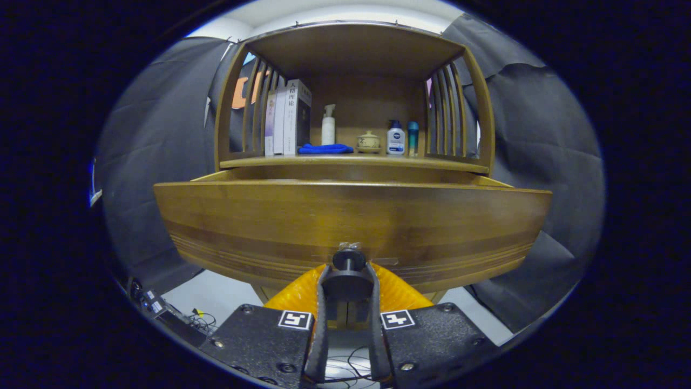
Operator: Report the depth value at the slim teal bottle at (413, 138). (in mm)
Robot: The slim teal bottle at (413, 138) sits about 551 mm away.
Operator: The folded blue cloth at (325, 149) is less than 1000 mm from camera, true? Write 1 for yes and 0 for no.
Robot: 1
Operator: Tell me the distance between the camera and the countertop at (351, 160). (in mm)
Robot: Looks like 257 mm.
